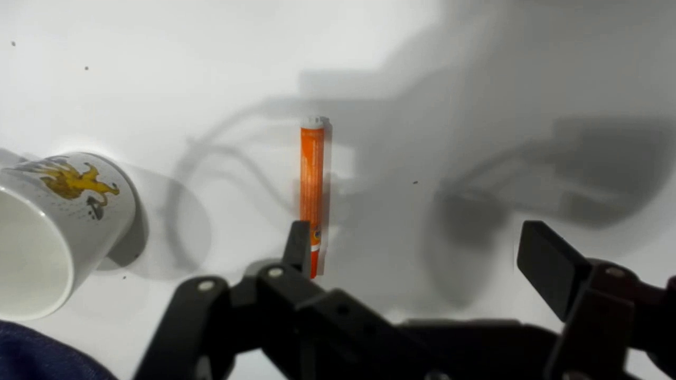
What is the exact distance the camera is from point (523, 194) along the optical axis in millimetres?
296

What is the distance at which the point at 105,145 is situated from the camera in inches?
11.42

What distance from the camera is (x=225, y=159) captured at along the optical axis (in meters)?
0.29

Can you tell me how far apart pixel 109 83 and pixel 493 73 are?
0.875 ft

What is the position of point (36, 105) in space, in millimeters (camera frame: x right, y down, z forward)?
(-222, -63, 282)

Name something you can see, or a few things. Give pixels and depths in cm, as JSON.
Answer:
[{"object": "marker", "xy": [311, 174], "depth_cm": 27.9}]

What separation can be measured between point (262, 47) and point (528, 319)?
12.23 inches

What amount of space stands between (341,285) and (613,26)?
0.883 feet

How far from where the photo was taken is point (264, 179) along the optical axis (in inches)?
11.63

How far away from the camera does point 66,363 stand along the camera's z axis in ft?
1.18

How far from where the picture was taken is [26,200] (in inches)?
8.34

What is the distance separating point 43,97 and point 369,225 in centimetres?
25.7

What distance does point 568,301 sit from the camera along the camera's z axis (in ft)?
0.42

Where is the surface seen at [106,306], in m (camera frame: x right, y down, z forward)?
(-0.209, 0.103, 0.345)

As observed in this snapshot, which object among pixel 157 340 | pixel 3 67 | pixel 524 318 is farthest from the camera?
pixel 524 318

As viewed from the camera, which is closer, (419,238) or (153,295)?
(419,238)

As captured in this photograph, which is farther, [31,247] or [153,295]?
[153,295]

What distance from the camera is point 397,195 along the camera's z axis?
0.981 ft
